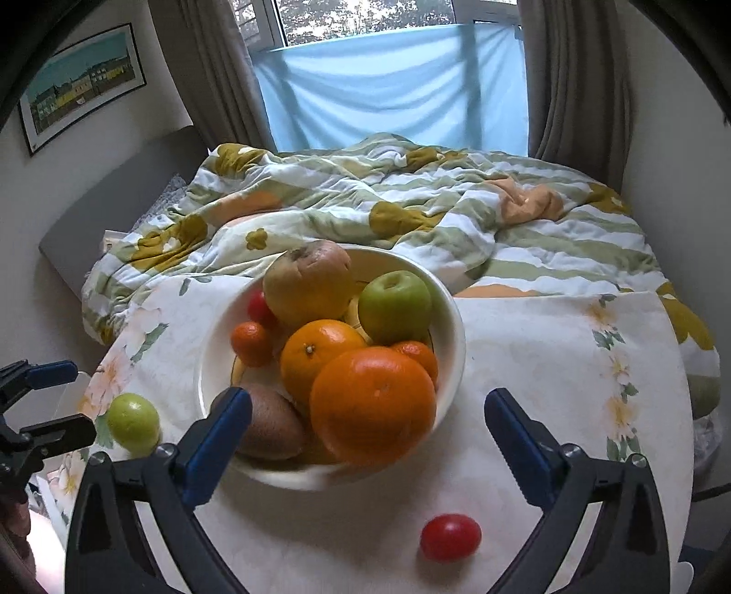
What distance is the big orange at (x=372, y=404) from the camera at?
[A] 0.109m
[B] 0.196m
[A] 0.109m
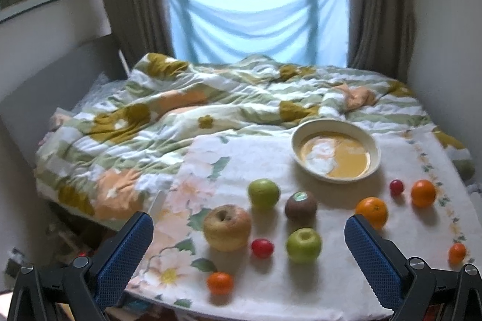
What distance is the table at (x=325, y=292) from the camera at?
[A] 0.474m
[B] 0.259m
[B] 0.259m
